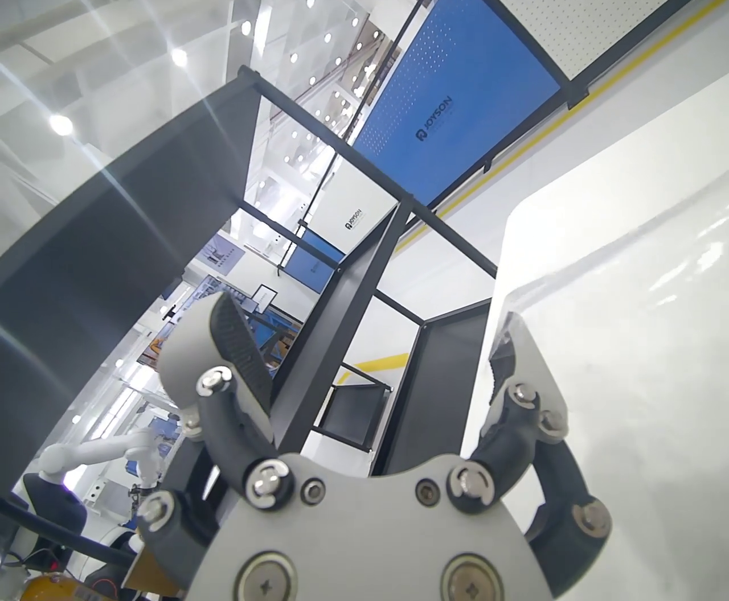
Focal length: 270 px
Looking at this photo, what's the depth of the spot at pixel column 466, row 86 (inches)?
Around 72.4 in.
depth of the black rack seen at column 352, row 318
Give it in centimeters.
Around 40.7 cm.
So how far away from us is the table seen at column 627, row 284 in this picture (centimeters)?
Around 19.7 cm.
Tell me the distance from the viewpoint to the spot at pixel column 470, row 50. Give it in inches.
Around 65.5 in.
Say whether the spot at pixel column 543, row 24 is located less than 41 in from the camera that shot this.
No.
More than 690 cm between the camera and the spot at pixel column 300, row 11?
No.
